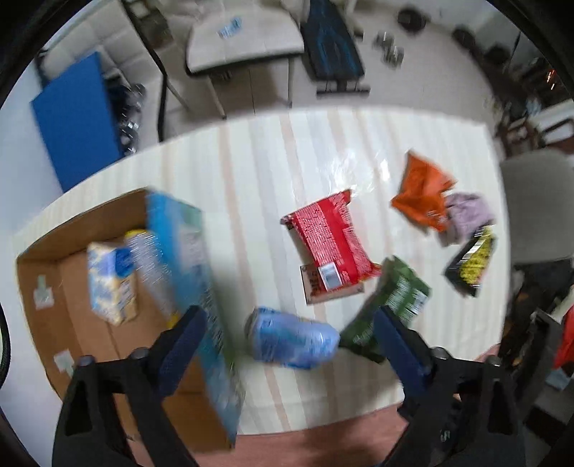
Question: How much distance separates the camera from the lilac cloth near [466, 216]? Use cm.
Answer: 22.7 cm

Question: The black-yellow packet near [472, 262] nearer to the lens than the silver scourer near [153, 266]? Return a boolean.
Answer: false

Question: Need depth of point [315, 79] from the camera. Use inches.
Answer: 37.6 in

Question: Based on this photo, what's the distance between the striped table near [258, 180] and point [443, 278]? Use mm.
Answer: 301 mm

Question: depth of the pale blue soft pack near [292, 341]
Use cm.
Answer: 23.0 cm

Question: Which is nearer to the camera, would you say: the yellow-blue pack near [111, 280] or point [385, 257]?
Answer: the yellow-blue pack near [111, 280]

